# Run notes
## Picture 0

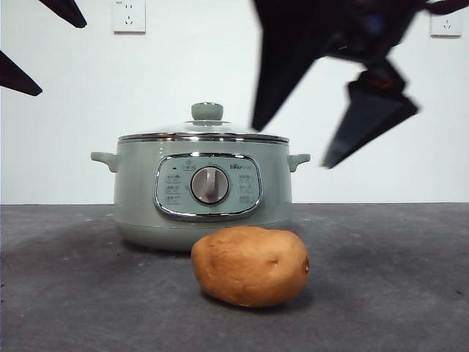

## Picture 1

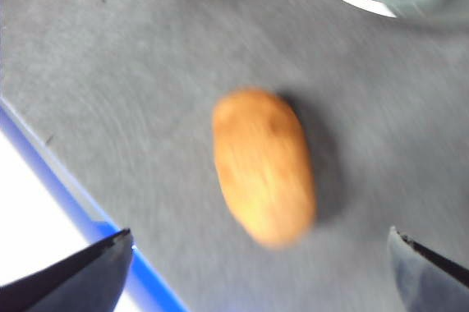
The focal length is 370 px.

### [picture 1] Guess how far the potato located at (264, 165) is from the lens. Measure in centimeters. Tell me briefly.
Roughly 20.5 cm.

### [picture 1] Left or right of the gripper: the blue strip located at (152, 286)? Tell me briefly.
From what I can see, left.

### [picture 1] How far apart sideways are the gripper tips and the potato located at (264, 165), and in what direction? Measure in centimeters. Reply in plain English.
0.2 cm to the left to line up with the potato located at (264, 165).

